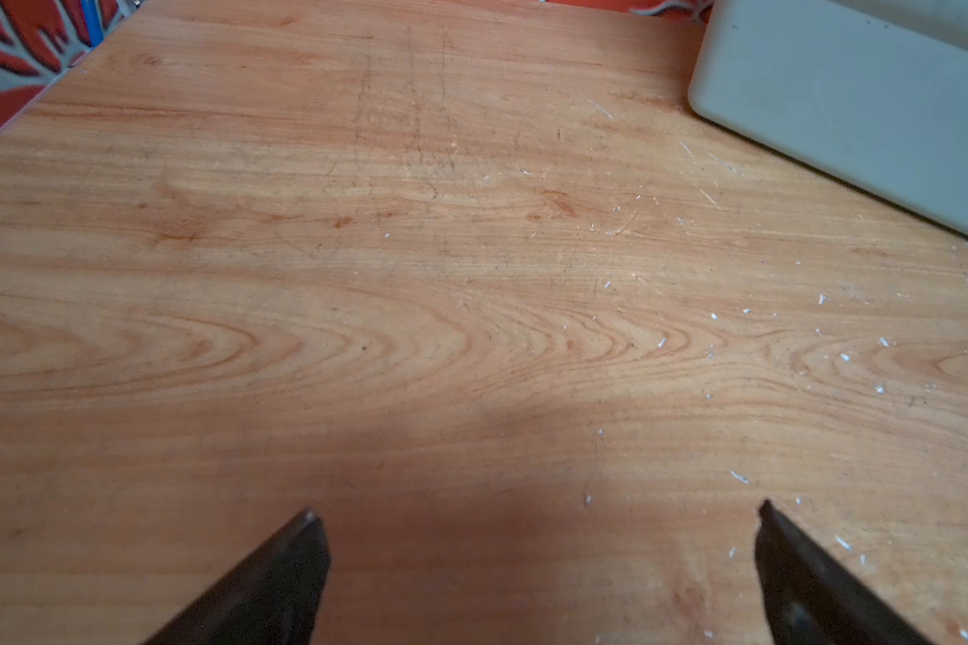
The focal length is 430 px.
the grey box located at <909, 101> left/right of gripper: right
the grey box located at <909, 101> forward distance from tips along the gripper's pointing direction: 7.8 inches
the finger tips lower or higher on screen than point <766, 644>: higher
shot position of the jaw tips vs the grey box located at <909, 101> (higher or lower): lower
